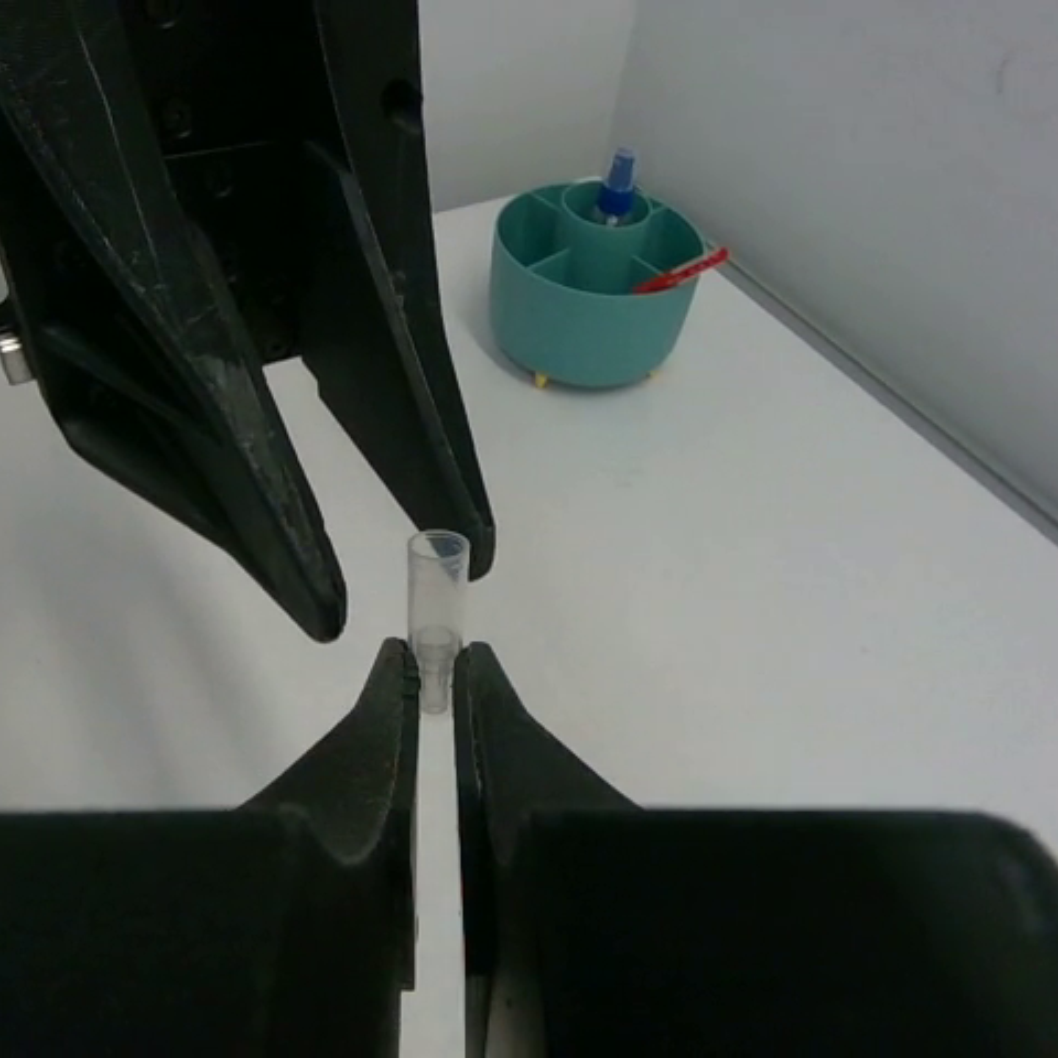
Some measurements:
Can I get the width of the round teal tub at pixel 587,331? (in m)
0.159 meters
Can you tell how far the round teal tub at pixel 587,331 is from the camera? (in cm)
58.8 centimeters
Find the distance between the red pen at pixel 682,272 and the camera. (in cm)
56.6 centimeters
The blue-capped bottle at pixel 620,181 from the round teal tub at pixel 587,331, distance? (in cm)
9.9 centimeters
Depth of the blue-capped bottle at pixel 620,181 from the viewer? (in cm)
57.1 centimeters
